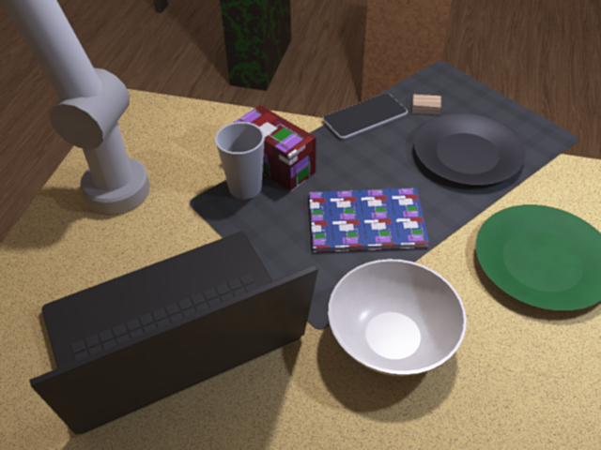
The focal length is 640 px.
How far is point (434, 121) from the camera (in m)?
1.160
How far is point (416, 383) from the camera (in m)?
0.830
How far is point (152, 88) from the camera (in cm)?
270.1
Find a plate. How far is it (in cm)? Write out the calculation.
Position in the image: (470, 148)
Endpoints: (415, 148), (524, 148)
Apparent size = 524 − 415 = 109 px
Physical size ≈ 18.8 cm
Distance = focal length × physical size / apparent size = 640 × 18.8 / 109 = 110.4 cm
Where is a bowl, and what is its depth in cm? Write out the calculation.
Position in the image: (396, 317)
Endpoints: (329, 317), (465, 317)
Apparent size = 465 − 329 = 136 px
Physical size ≈ 17.8 cm
Distance = focal length × physical size / apparent size = 640 × 17.8 / 136 = 83.8 cm
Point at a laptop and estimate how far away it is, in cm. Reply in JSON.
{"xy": [175, 344], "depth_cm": 69.4}
